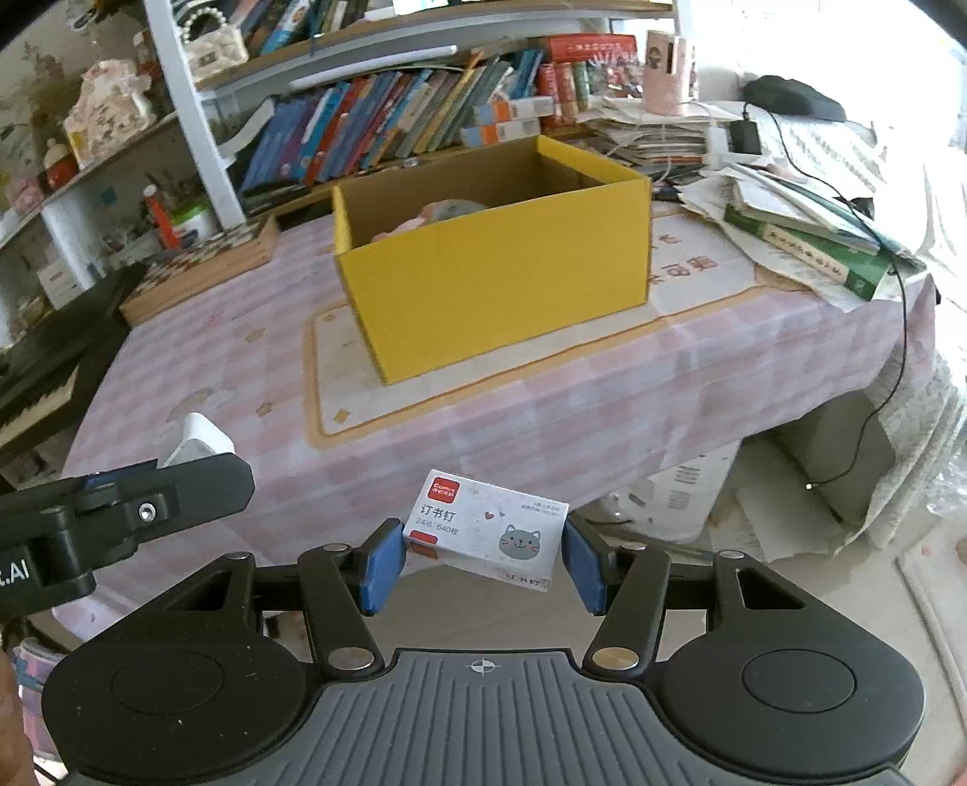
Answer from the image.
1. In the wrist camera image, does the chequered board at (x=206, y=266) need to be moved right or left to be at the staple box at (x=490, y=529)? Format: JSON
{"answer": "right"}
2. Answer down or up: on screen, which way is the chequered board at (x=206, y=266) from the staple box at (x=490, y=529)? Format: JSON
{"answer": "up"}
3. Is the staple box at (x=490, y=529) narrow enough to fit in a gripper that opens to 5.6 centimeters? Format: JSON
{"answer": true}
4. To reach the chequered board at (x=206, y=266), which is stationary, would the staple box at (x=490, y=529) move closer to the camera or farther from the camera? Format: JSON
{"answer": "farther"}
